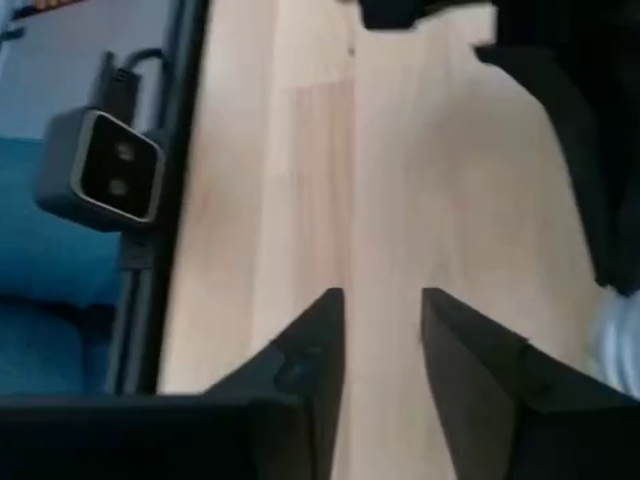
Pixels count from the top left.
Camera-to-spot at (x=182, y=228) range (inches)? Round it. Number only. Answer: 9
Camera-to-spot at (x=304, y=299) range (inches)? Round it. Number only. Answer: 8
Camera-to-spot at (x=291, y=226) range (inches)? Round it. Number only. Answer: 8
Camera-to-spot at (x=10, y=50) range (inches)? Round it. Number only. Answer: 57
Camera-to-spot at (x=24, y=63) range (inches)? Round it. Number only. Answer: 56
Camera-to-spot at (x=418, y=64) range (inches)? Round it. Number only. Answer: 8
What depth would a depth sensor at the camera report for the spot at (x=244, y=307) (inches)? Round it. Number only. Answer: 8
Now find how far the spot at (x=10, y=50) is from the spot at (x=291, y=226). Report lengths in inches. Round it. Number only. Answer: 68
